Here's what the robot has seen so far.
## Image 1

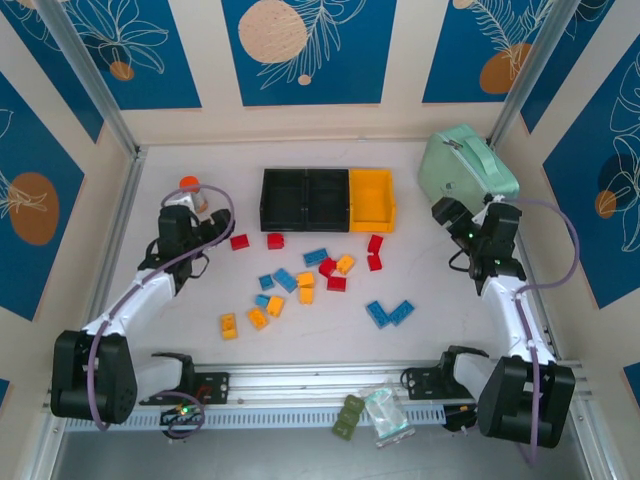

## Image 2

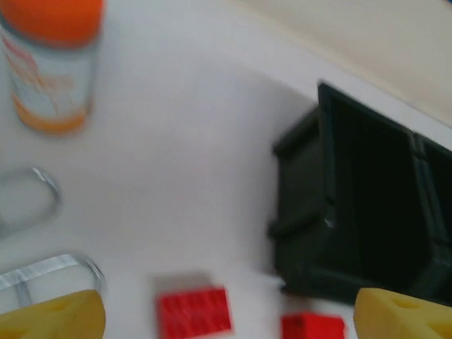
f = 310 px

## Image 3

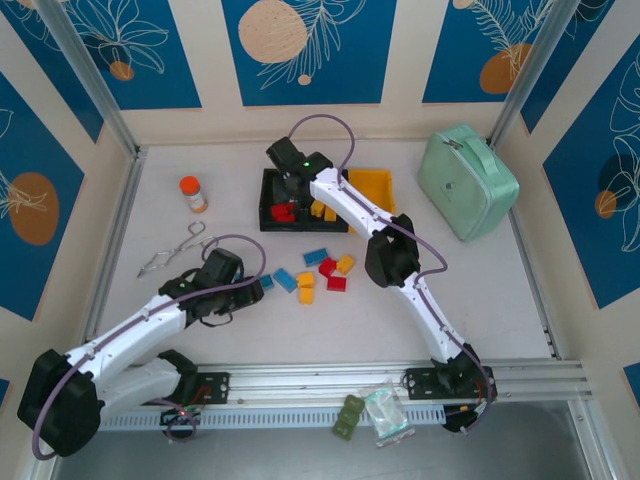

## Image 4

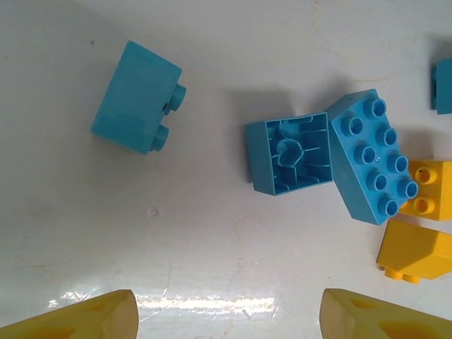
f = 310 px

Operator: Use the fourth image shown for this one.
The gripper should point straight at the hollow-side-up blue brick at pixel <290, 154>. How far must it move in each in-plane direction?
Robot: Approximately 2.9 cm to the right and 2.4 cm up.
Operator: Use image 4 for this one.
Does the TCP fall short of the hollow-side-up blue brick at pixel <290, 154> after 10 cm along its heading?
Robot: no
